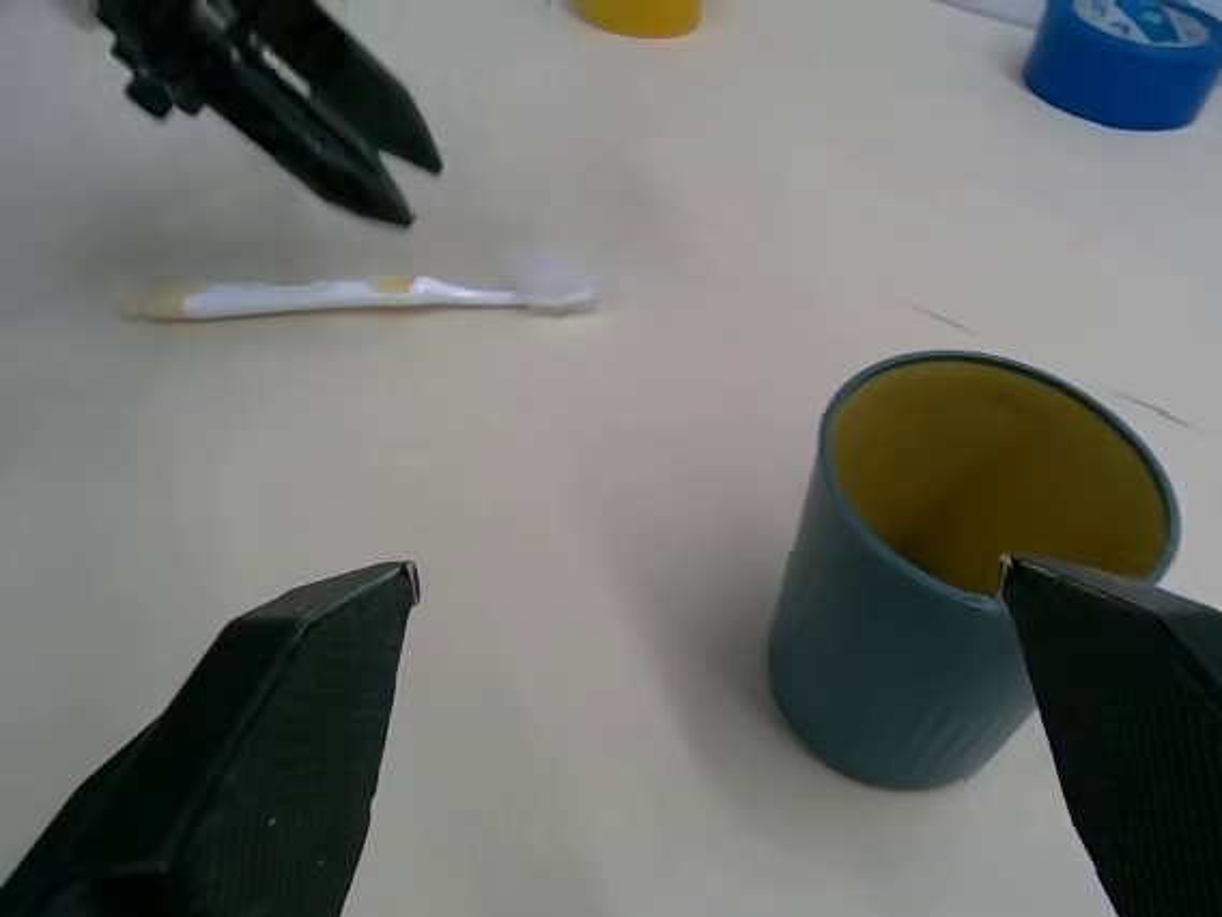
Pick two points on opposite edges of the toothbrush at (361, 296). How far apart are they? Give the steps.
True size ≈ 18.4 cm
Endpoints: (129, 302), (594, 292)
Apparent size = √((594 - 129)² + (302 - 292)²) = 465 px
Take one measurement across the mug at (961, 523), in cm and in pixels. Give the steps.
True size ≈ 11.2 cm
Endpoints: (784, 713), (1082, 395)
Apparent size = √((1082 - 784)² + (713 - 395)²) = 436 px
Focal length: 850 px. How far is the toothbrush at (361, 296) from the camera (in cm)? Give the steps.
Distance = focal length · true size / apparent size = 850 · 18.4 / 465 = 33.6 cm
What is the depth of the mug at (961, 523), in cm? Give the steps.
Distance = focal length · true size / apparent size = 850 · 11.2 / 436 = 21.8 cm
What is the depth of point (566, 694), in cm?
24.0
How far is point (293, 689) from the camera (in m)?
0.07
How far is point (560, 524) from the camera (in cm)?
28.0
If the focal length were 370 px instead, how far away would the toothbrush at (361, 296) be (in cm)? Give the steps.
Distance = focal length · true size / apparent size = 370 · 18.4 / 465 = 14.6 cm
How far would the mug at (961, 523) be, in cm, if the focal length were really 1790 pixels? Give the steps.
Distance = focal length · true size / apparent size = 1790 · 11.2 / 436 = 46.0 cm
